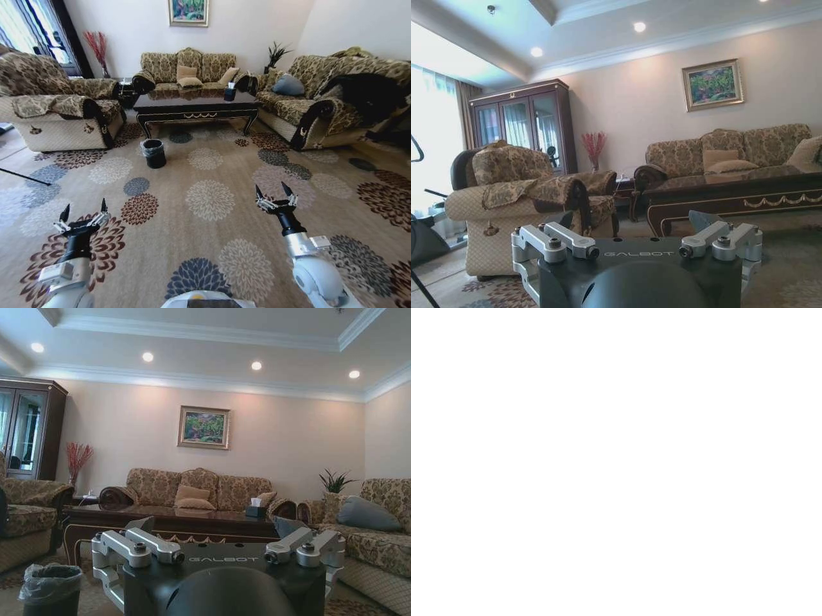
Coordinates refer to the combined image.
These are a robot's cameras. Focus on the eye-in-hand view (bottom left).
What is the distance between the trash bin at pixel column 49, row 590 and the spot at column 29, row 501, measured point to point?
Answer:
1.43 meters
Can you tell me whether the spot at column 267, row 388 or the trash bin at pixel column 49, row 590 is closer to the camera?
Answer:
the trash bin at pixel column 49, row 590
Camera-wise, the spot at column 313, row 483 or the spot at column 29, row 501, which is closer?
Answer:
the spot at column 29, row 501
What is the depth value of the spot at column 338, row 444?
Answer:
3.95 meters
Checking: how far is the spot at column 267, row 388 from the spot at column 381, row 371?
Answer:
1.56 meters
